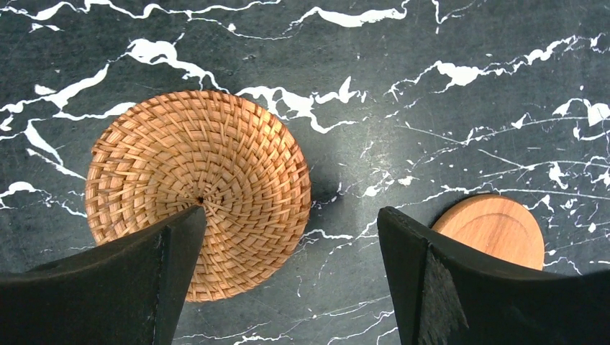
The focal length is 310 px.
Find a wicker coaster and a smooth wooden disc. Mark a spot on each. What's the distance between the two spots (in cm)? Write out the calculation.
Wicker coaster: pixel (196, 149), depth ≈ 14.6 cm
Smooth wooden disc: pixel (488, 222), depth ≈ 19.0 cm
Difference in the image plane ≈ 16.9 cm
Depth difference = 19.0 - 14.6 = 4.4 cm
Total distance = √(difference in the image plane² + depth difference²) = √(16.9² + 4.4²) = 17.5 cm
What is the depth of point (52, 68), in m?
0.135
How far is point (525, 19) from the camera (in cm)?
18.2
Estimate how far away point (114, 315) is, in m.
0.079
